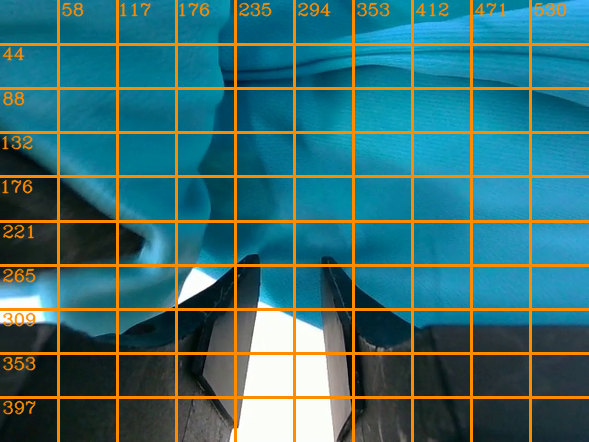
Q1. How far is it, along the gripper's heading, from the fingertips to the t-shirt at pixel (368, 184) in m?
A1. roughly 0.013 m

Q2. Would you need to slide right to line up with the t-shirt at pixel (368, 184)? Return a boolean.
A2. true

